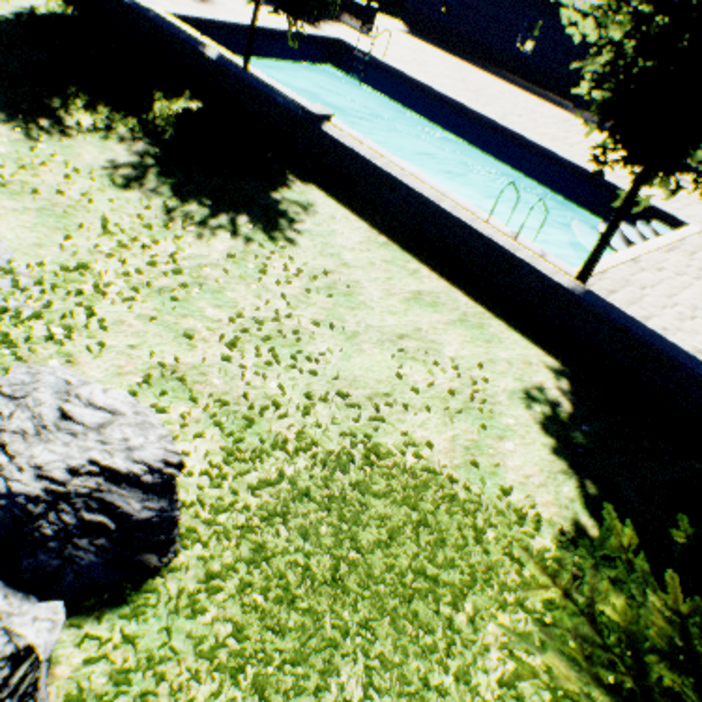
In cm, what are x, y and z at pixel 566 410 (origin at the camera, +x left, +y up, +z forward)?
(-265, -73, 740)

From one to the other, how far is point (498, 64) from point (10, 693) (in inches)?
1237

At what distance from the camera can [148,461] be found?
4.22 meters

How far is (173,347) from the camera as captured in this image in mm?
6184

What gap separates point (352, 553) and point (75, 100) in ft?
31.5

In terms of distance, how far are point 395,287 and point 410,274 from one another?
0.58 metres

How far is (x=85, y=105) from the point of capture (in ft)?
34.0

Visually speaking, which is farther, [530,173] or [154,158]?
[530,173]

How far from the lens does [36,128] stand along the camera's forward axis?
9204 mm

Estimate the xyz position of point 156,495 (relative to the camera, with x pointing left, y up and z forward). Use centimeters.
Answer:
(138, -102, 424)

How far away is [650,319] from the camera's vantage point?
34.2ft

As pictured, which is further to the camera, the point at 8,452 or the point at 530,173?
the point at 530,173

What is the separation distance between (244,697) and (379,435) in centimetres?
282

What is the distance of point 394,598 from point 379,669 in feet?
1.96

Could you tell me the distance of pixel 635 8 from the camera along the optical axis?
7.52 m

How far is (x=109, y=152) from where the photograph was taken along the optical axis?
930 centimetres

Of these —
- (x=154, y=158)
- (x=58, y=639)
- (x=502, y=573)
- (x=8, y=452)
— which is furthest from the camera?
(x=154, y=158)

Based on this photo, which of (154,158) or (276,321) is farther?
(154,158)

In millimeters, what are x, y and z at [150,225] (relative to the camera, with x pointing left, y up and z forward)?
(2630, 1651, 7841)

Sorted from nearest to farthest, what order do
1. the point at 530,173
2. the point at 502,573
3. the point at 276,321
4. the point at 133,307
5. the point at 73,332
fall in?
the point at 502,573 < the point at 73,332 < the point at 133,307 < the point at 276,321 < the point at 530,173

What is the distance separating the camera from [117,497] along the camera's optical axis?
405cm

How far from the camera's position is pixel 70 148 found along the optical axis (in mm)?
8998

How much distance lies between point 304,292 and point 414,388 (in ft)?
6.66
